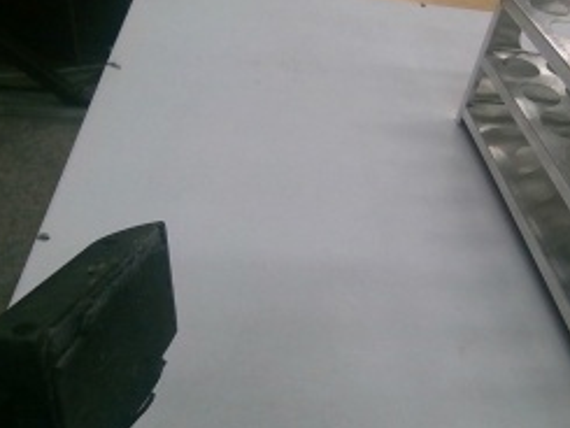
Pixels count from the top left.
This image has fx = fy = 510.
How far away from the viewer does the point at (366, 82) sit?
294mm.
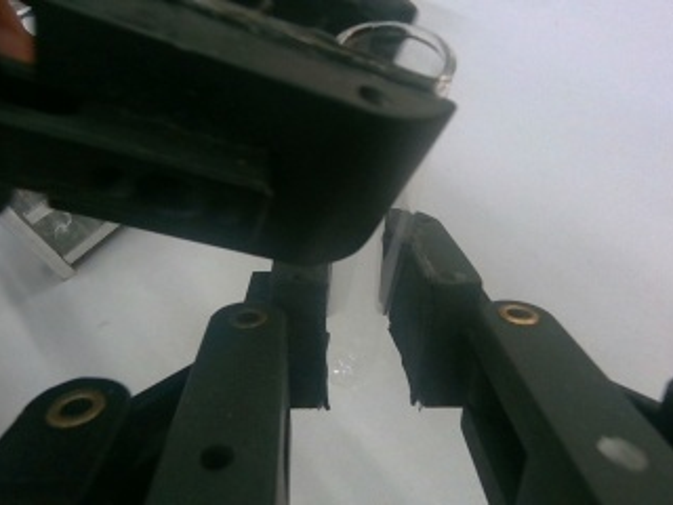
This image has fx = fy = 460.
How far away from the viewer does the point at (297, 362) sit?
81mm.
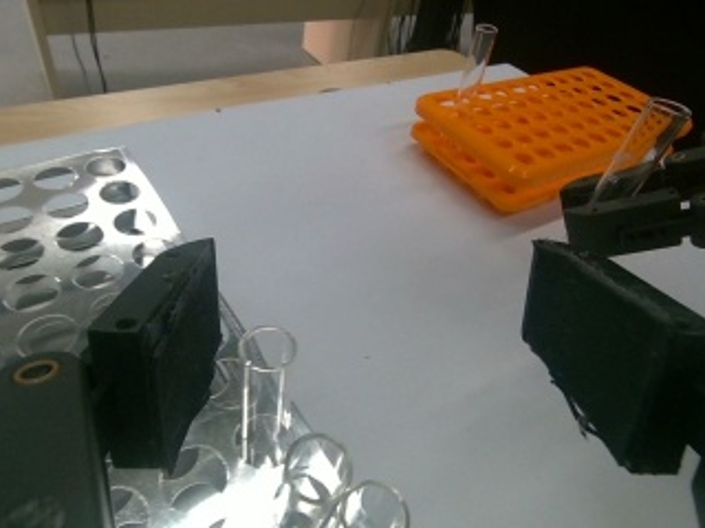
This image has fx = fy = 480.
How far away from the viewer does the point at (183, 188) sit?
340mm.
